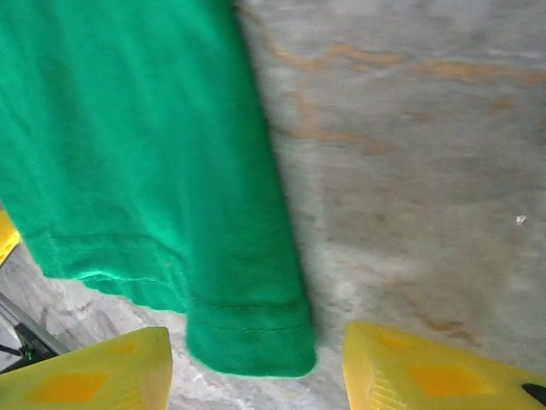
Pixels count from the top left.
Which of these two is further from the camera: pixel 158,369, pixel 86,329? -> pixel 86,329
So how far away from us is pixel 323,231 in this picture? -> around 9.5 centimeters
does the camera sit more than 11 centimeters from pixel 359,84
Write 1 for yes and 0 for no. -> 0
